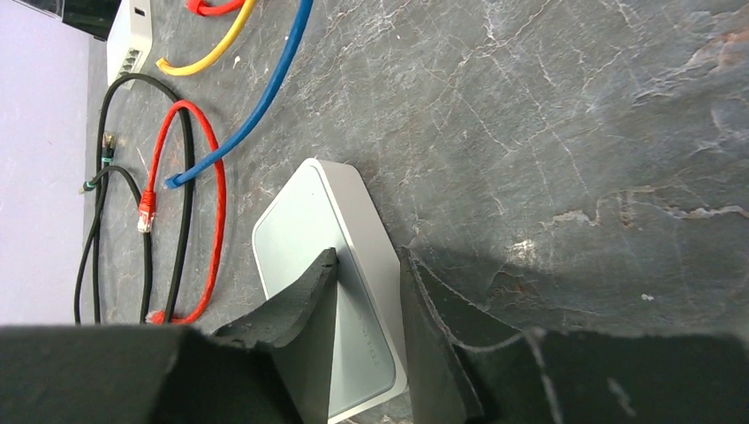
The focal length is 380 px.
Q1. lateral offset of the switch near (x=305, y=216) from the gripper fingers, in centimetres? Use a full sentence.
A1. The lateral move that lines the hand up with the switch near (x=305, y=216) is 2.7 cm to the left.

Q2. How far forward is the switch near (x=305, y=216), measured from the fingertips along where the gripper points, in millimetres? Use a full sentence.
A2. The remaining forward travel before the fingers are even with the switch near (x=305, y=216) is 20 mm.

